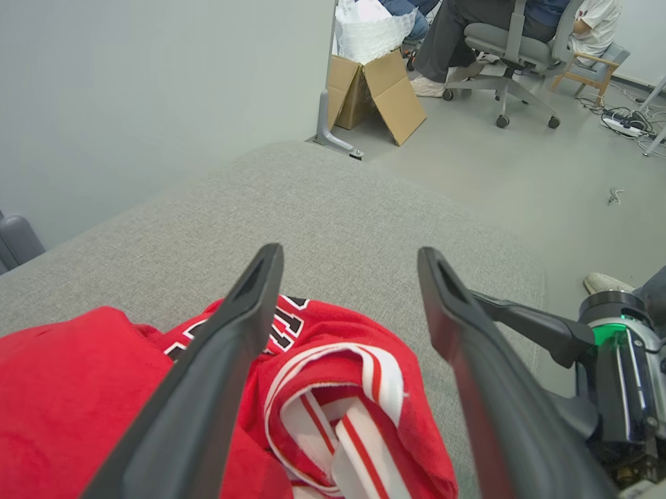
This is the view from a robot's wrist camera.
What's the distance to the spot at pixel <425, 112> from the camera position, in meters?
1.81 meters
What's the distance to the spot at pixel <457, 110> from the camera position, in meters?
1.89 meters
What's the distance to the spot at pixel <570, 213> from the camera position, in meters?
1.27 meters
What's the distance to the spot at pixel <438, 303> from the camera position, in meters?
0.08 meters
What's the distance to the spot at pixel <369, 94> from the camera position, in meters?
1.53 meters
